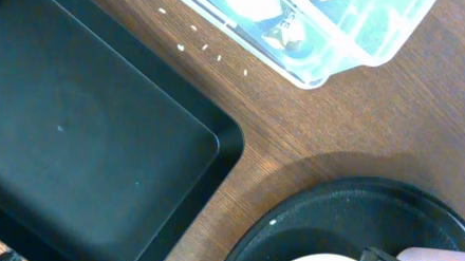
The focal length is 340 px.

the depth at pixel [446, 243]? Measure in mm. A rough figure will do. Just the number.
403

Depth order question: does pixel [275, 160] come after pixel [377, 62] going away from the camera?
yes

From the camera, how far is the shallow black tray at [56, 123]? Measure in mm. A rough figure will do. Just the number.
287

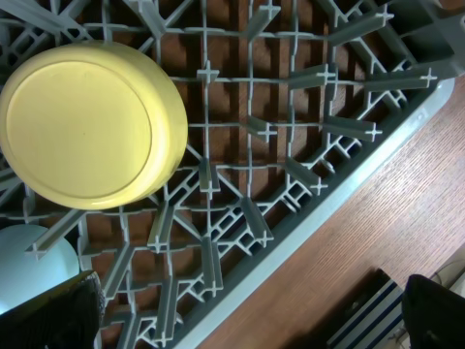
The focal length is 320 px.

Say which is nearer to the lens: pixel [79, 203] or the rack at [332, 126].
pixel [79, 203]

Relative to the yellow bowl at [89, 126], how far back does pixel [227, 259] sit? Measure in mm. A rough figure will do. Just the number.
125

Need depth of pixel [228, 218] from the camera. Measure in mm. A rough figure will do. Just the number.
300

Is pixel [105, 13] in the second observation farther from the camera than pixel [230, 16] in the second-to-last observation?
no

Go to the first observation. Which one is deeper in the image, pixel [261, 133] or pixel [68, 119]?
pixel [261, 133]

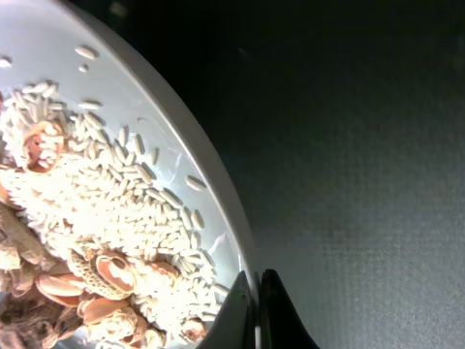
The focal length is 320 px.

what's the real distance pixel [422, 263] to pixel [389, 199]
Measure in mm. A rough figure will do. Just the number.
45

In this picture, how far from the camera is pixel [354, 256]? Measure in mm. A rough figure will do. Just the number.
177

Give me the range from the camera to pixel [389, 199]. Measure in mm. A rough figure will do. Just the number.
157

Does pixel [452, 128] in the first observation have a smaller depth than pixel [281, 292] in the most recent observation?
no

